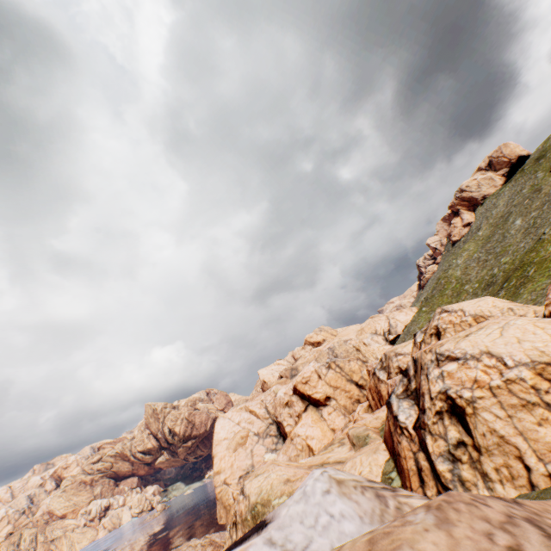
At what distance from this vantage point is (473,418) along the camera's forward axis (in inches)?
508

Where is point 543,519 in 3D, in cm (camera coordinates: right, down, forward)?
(331, 301, 340)

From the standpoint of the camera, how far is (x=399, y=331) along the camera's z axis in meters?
79.6

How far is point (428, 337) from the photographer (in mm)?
29531

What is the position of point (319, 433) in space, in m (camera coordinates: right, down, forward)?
(9.10, 32.42, 56.53)

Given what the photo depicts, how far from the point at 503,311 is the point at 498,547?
2791 centimetres

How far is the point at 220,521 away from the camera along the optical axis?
56.4 m

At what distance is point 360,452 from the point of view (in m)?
23.4

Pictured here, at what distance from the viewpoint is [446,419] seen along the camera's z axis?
14.0 m

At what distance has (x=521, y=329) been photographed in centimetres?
1395

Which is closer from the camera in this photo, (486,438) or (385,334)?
(486,438)

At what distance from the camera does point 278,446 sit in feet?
219

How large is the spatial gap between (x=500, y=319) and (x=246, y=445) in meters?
68.7

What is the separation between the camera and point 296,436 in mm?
58250

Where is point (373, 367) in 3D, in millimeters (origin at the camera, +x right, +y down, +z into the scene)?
(17956, 16849, 50625)

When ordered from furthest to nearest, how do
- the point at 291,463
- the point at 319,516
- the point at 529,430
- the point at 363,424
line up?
the point at 363,424
the point at 291,463
the point at 529,430
the point at 319,516

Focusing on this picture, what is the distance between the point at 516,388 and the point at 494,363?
146cm

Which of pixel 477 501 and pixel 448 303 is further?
pixel 448 303

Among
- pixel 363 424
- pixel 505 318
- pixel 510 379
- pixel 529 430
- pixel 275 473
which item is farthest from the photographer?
pixel 363 424

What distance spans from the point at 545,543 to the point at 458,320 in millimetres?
28386

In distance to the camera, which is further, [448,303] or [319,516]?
[448,303]

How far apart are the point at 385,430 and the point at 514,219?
7014cm

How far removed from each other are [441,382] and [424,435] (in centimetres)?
294
